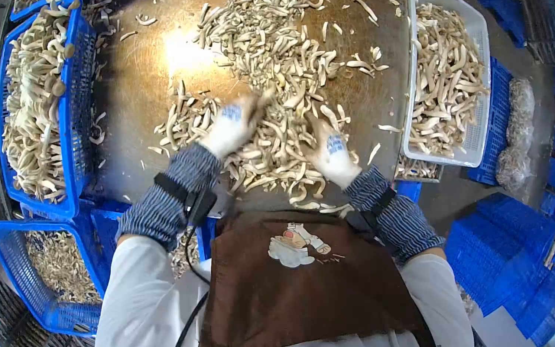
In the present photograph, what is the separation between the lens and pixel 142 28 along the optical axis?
42.8 centimetres

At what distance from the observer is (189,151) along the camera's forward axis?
0.399 meters

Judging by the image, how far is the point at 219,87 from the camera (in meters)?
0.497

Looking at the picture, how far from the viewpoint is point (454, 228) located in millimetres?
1508

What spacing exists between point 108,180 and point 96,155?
0.286ft

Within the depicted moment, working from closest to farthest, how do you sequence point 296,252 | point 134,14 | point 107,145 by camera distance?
1. point 296,252
2. point 134,14
3. point 107,145

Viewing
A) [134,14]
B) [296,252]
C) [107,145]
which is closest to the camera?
[296,252]

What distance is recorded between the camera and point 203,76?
1.594ft

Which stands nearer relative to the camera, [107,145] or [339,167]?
[339,167]

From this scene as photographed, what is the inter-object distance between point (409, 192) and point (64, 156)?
64.91 inches

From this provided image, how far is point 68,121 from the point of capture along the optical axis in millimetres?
347

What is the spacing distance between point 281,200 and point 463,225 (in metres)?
1.947

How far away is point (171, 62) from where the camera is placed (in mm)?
470

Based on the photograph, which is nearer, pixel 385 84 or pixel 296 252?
pixel 296 252

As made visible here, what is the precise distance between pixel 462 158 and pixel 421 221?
48.6 cm

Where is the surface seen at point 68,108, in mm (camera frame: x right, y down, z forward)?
(-485, -144, 343)

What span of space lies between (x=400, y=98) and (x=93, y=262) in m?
1.059

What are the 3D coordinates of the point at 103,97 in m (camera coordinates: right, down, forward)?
(-0.488, -0.207, 0.474)

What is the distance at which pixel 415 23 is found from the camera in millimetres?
449

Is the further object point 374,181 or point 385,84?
point 385,84

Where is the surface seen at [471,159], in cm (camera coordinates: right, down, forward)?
(69.6, -3.7, 58.7)

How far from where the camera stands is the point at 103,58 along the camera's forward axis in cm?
43.7

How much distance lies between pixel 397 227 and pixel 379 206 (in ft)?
0.185
